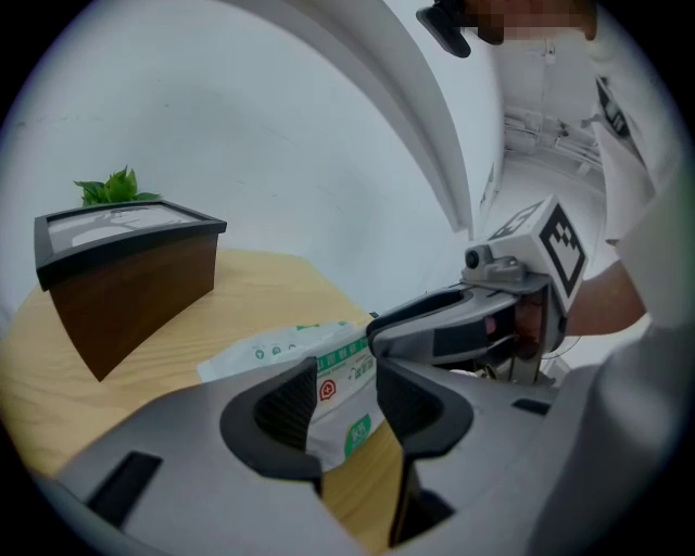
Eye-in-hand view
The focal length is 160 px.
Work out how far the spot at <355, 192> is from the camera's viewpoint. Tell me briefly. It's roughly 555 mm from the lens.
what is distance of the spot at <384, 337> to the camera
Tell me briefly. I'd say 89 mm.
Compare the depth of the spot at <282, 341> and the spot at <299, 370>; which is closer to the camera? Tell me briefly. That would be the spot at <299, 370>.
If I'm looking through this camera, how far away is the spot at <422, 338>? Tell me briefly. Looks like 79 mm.
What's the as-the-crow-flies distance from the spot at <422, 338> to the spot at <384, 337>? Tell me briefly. roughly 21 mm
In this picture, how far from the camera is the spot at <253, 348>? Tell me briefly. Close to 127 mm.
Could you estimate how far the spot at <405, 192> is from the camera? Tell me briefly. Approximately 748 mm.
